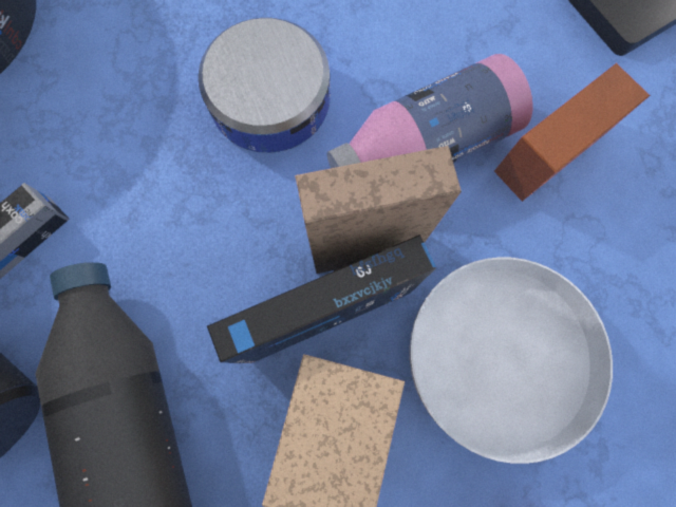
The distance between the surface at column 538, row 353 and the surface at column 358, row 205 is 171 millimeters.
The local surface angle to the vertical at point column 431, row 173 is 90 deg.
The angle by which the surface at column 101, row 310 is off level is 53 deg.
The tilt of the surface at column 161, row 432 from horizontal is 72 deg.
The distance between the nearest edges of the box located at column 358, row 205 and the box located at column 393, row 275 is 7 millimeters.
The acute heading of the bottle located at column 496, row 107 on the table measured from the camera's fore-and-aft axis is 62 deg.
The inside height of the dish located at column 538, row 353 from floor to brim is 18 millimeters.
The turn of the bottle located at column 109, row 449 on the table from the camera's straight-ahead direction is 19 deg.
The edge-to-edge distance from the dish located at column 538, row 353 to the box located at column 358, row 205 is 24 millimeters.
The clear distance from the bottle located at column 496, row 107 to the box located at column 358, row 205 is 18 millimeters.
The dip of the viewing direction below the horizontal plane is 77 deg.
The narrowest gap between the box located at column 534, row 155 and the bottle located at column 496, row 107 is 7 millimeters.
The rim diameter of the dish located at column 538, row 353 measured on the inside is 114 millimeters.
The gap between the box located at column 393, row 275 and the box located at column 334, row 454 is 11 millimeters.
